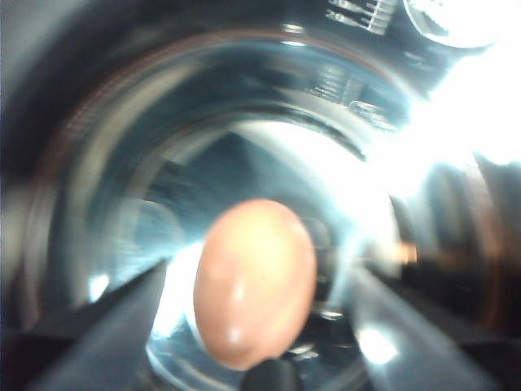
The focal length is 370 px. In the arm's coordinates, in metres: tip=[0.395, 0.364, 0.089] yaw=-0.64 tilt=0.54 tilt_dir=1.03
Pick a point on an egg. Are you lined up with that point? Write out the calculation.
Egg: at (255, 283)
Where the gripper would land: (266, 265)
Offset right in the image: about -0.003 m
Offset up in the image: about -0.006 m
Image right, in the arm's axes = (cos(yaw), sin(yaw)) = (cos(-0.64), sin(-0.64)) = (0.802, -0.597)
Image up, in the arm's axes = (-sin(yaw), cos(yaw)) = (0.597, 0.802)
Move = offset right * image right + offset up * image up = -0.003 * (0.802, -0.597) + (-0.006) * (0.597, 0.802) = (-0.006, -0.003) m
Target = tip + move = (0.395, 0.364) + (-0.006, -0.003) = (0.389, 0.361) m
Distance to move = sqrt((-0.006)^2 + (-0.003)^2) = 0.007 m
Lined up (within 0.02 m)? 0.007 < 0.02, so yes
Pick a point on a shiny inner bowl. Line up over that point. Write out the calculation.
Shiny inner bowl: at (146, 163)
Where the gripper would land: (266, 265)
Offset right in the image: about -0.060 m
Offset up in the image: about 0.046 m
Image right, in the arm's axes = (cos(yaw), sin(yaw)) = (cos(-0.64), sin(-0.64)) = (0.802, -0.597)
Image up, in the arm's axes = (-sin(yaw), cos(yaw)) = (0.597, 0.802)
Move = offset right * image right + offset up * image up = -0.060 * (0.802, -0.597) + 0.046 * (0.597, 0.802) = (-0.021, 0.073) m
Target = tip + move = (0.395, 0.364) + (-0.021, 0.073) = (0.374, 0.437) m
Distance to move = sqrt((-0.021)^2 + 0.073^2) = 0.076 m
Lined up already (within 0.02 m)? 0.076 >= 0.02, so no
